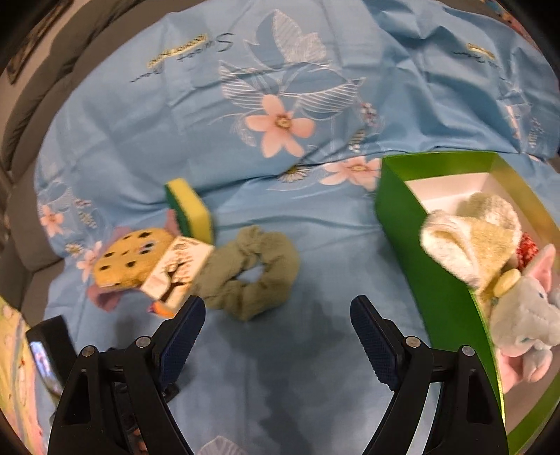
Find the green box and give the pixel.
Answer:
[428, 261]

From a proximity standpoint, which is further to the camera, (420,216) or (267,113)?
(267,113)

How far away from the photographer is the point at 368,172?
0.903 feet

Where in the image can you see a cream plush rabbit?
[473,238]

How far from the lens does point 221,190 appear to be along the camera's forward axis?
329mm

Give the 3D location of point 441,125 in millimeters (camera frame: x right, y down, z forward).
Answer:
(294, -204, 263)

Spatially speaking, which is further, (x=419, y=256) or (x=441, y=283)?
(x=419, y=256)

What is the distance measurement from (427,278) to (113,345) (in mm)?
363

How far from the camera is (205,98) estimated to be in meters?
0.239

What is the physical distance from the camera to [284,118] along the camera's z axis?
25.2 cm

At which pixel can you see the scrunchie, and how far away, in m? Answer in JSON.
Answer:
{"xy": [252, 273], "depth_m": 0.210}

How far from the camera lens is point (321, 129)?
0.852ft

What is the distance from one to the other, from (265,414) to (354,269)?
0.498ft

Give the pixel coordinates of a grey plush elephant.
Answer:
(525, 315)

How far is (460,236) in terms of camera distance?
9.0 centimetres

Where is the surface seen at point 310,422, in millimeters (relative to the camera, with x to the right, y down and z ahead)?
(25, 140, 119)

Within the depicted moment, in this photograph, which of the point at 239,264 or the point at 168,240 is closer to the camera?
the point at 239,264

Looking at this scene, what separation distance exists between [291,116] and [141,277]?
26.7cm

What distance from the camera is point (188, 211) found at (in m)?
0.223

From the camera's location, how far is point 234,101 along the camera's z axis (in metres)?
0.242
